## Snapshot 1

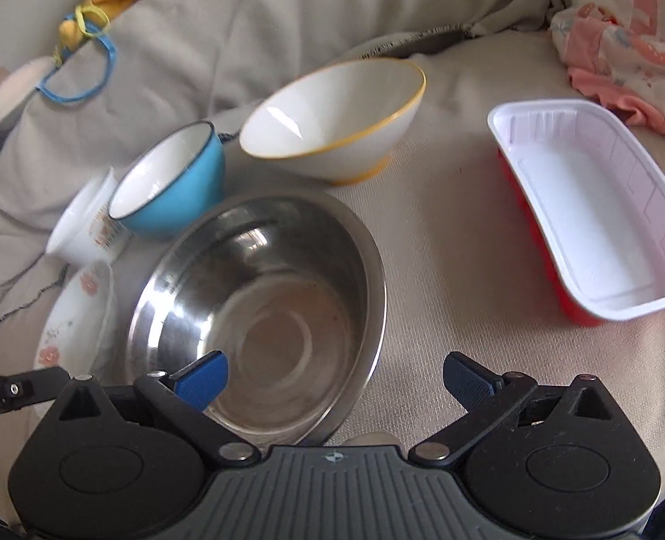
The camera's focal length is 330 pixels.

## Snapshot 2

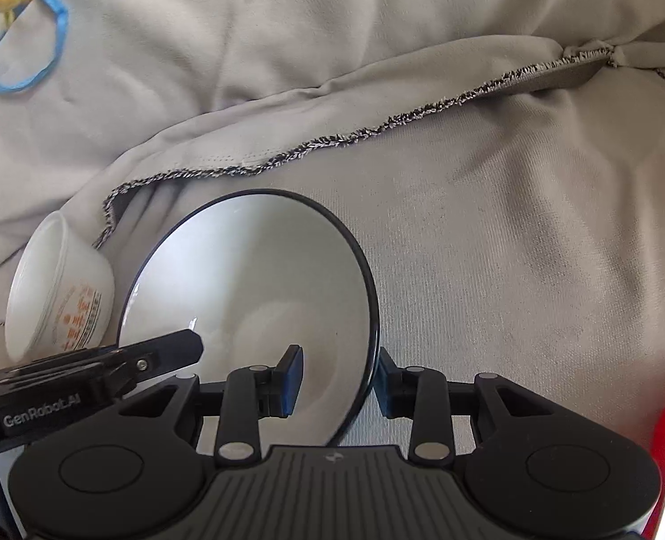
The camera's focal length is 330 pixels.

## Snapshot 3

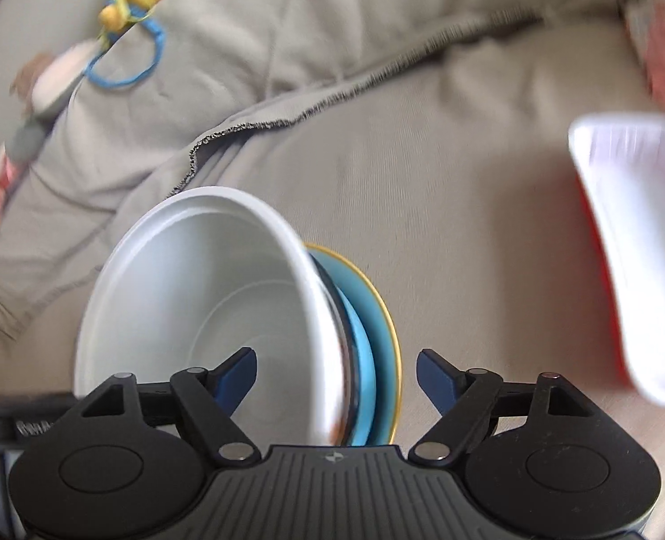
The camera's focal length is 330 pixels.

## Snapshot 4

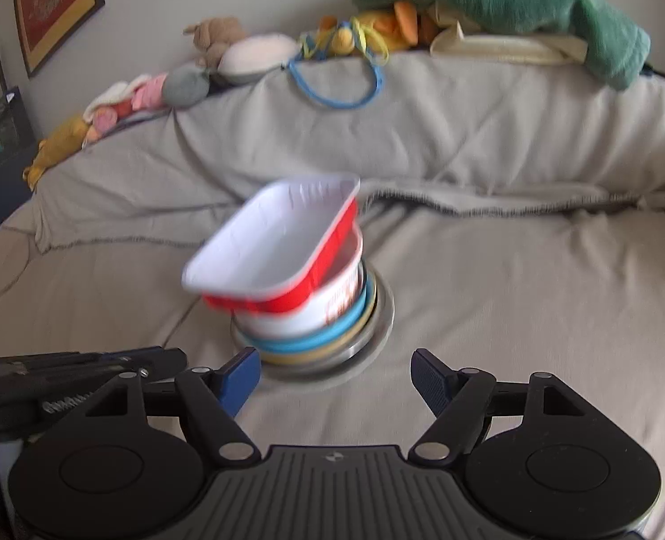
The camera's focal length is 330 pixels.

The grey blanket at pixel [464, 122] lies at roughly five hundred twenty-four millimetres from the camera.
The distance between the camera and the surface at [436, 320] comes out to three hundred seventy-one millimetres.
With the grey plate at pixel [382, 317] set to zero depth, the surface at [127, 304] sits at two hundred twenty millimetres.
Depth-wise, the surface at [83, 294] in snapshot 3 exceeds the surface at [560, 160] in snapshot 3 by three hundred forty-nine millimetres.
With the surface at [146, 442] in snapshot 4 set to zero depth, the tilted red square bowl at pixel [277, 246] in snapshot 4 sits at two hundred sixty-seven millimetres.
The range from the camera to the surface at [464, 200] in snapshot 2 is one hundred ninety-eight millimetres.
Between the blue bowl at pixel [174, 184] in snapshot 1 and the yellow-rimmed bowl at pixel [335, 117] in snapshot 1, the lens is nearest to the blue bowl.
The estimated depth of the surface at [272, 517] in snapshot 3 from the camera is thirty-nine millimetres.
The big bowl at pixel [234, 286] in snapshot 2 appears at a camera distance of one hundred seventy-three millimetres.
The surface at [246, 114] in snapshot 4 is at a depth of six hundred fifteen millimetres.
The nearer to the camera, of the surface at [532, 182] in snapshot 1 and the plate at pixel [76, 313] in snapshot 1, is the surface at [532, 182] in snapshot 1.
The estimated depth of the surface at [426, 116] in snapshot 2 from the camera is two hundred thirty-seven millimetres.
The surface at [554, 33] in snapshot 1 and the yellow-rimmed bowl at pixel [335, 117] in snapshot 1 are three hundred twenty-one millimetres apart.
